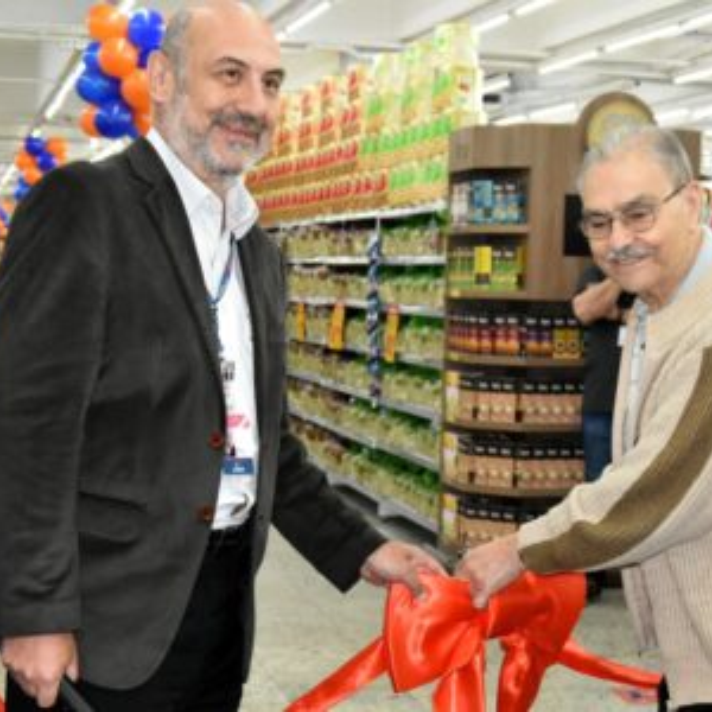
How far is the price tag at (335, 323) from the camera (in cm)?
980.5
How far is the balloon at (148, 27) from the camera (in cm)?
1000.0
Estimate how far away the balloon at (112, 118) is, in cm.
1076.6
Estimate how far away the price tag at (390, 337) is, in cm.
845.3
